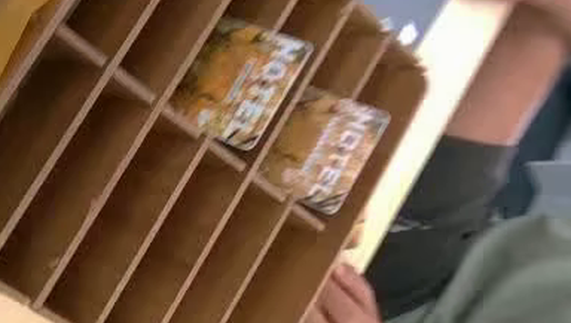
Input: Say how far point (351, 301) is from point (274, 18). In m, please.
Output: 0.291 meters
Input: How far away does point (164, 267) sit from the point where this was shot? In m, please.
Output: 0.270 meters
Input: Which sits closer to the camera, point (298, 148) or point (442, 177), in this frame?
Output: point (298, 148)
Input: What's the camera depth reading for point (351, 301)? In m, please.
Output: 0.514 meters
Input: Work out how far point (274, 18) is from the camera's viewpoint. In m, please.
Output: 0.287 meters
